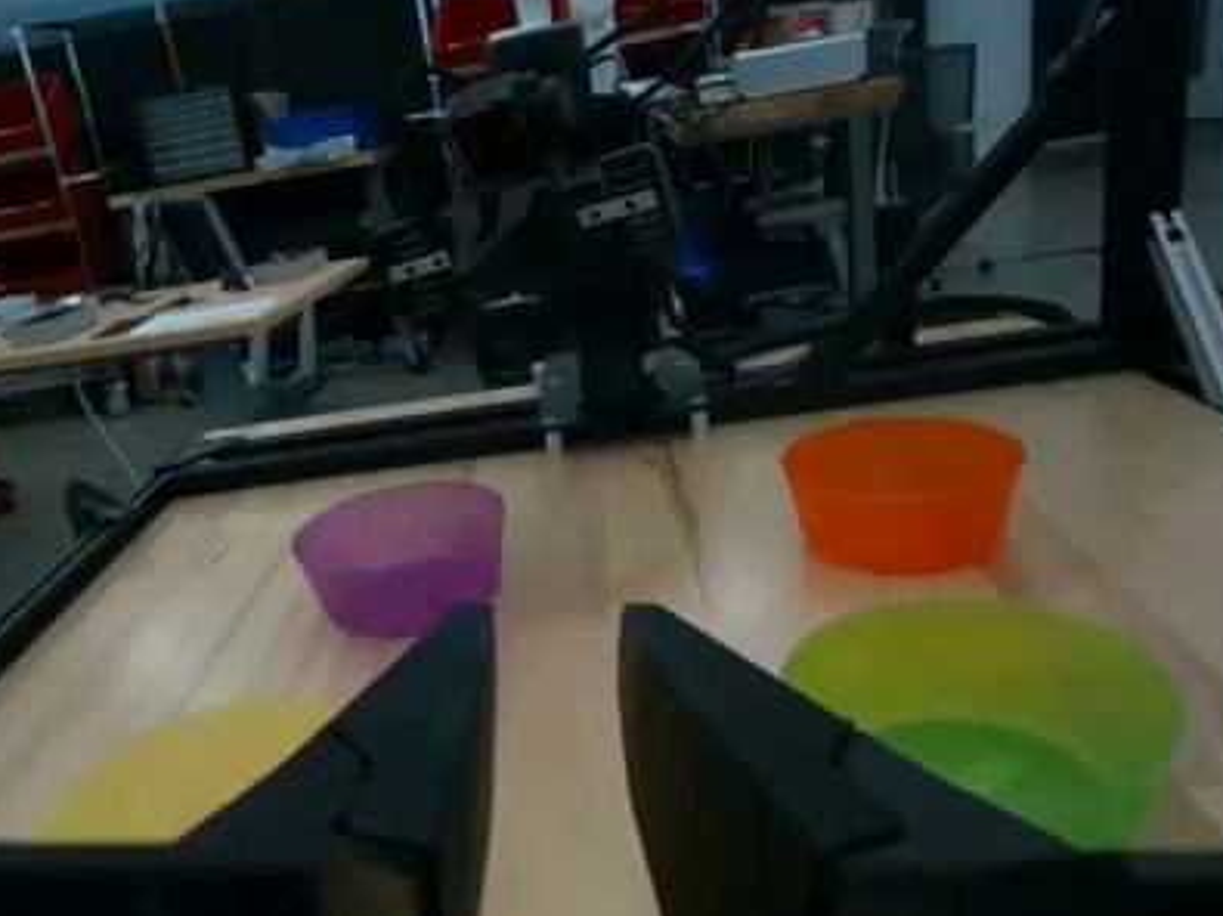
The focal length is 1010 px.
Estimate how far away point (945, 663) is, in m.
0.393
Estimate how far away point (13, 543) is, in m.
3.479
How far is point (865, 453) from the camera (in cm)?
55.6
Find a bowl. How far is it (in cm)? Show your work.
Position in the image: (376, 555)
Edge pixels: (298, 560), (500, 560)
Span in the image = 500 − 298 = 202 px
Actual span ≈ 11.1 cm
Depth = focal length × actual span ÷ span in the image = 1010 × 11.1 ÷ 202 = 55.5 cm
